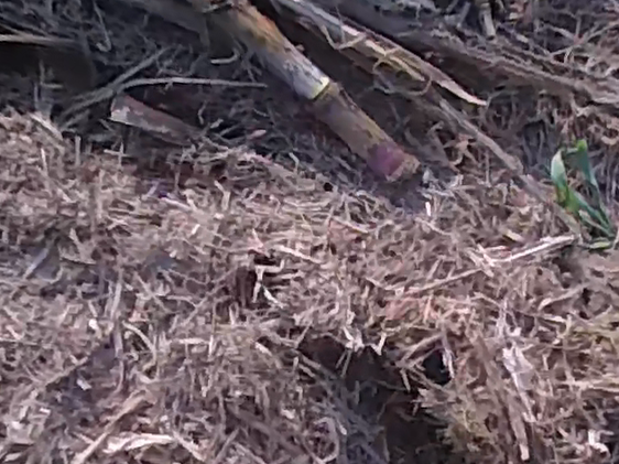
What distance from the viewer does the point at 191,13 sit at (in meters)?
0.570

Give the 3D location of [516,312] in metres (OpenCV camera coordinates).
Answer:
(0.161, 0.062, 0.579)

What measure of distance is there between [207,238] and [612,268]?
1.060 feet

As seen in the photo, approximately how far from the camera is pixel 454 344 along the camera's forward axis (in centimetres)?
57.1

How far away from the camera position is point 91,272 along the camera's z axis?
0.579 m

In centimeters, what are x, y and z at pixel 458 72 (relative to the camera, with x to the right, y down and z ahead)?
(12.3, -13.1, 59.9)

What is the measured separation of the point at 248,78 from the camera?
0.592m

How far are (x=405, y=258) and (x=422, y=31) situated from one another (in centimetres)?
18.0

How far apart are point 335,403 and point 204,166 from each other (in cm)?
21.4

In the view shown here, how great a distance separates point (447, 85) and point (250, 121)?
0.157 m

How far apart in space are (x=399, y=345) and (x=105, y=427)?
0.234 metres

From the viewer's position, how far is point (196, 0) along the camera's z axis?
0.543 meters

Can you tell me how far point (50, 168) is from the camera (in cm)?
57.5

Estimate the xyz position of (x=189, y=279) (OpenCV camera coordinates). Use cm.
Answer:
(-9.1, 3.6, 57.1)

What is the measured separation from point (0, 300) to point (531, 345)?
405mm

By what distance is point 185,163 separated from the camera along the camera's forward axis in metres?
0.592

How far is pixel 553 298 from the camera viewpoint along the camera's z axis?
578 millimetres

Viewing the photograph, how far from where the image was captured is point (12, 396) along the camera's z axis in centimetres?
56.9
